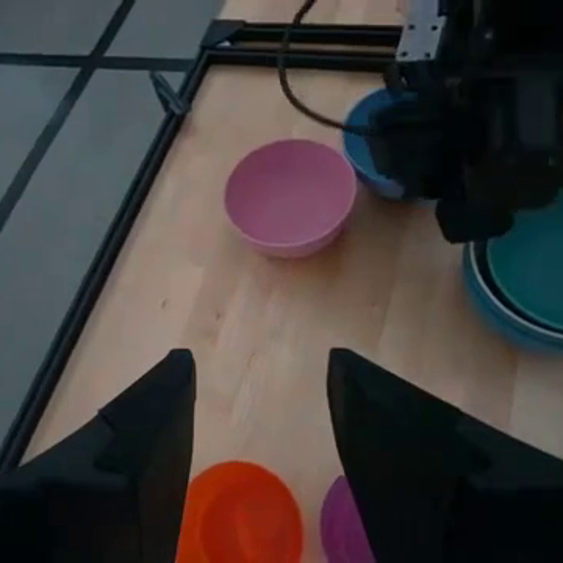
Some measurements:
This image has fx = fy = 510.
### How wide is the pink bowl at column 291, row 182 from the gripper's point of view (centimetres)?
Maybe 14.6 cm.

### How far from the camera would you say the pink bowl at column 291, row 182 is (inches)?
The pink bowl at column 291, row 182 sits about 24.4 in away.

